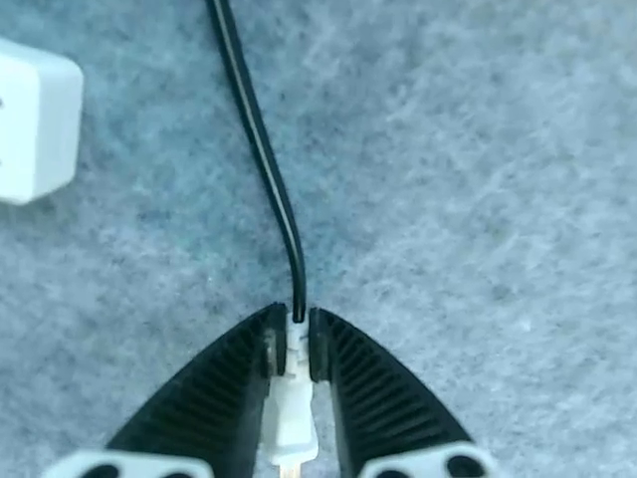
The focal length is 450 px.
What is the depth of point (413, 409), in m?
0.09
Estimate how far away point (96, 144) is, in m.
0.10
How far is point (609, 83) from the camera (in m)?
0.10
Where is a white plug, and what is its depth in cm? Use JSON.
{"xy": [41, 82], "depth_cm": 8.7}
